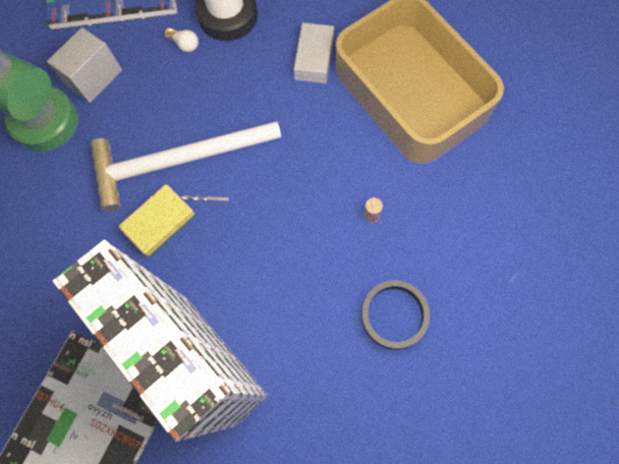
If I drew a straight line from the surface at x=65, y=68 to the surface at x=216, y=441, how long would it be? (Unit: mm) No need to be exact.

Approximately 576 mm.

Check: the block at pixel x=314, y=53 nearer than 2000 mm to camera?

Yep.

Let me know the depth of the sponge at pixel x=157, y=221. (Unit: mm) No need to be exact.

Approximately 802 mm.

Judging from the image, how far is the hammer at pixel x=166, y=159 from the block at pixel x=314, y=53? (Unit: mm) No need to be exact.

Approximately 283 mm.

How far into the scene is the hammer at pixel x=166, y=159, counting from the camera? (Unit: mm) No need to be exact.

Approximately 831 mm.

If I'm looking through this camera, how far away is the surface at x=202, y=252? (Unit: mm) No need to be exact.

Approximately 812 mm.

